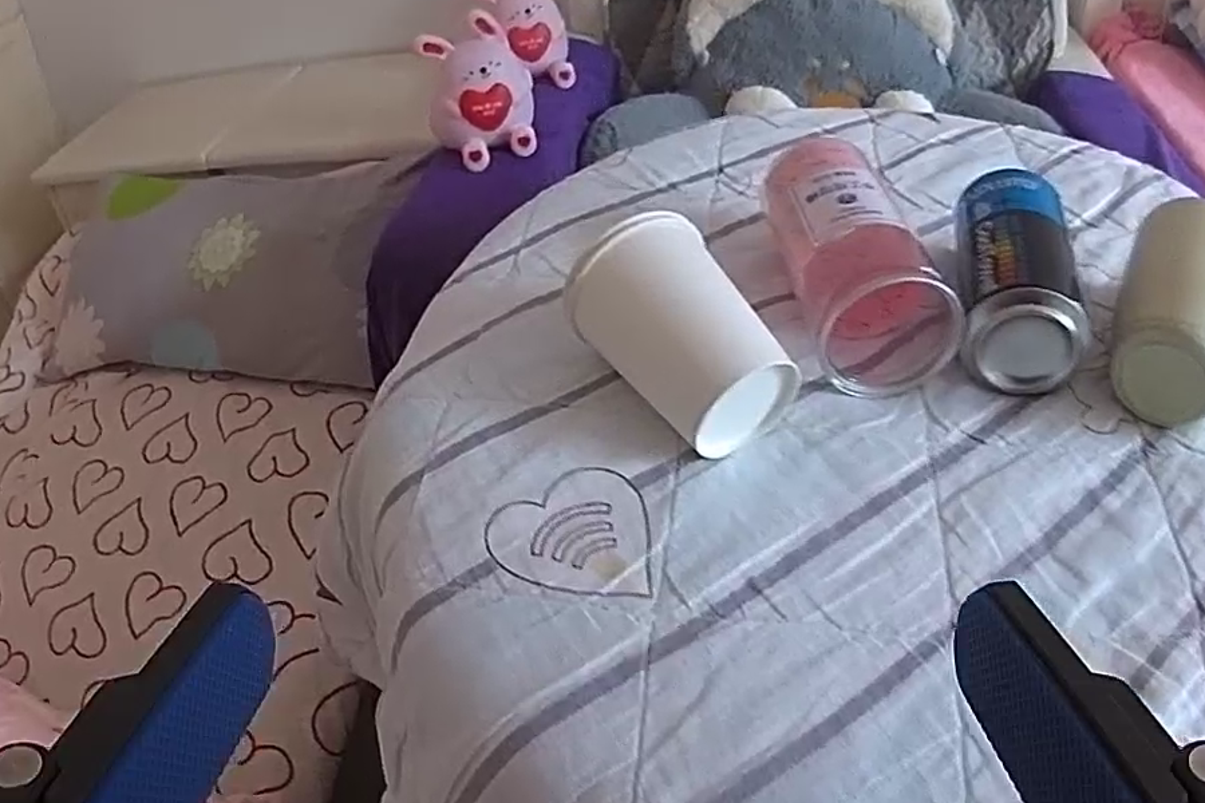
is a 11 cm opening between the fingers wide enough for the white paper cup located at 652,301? Yep
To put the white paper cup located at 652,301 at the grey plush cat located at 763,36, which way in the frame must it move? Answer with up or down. Up
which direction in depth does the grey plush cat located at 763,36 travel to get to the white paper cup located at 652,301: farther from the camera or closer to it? Closer
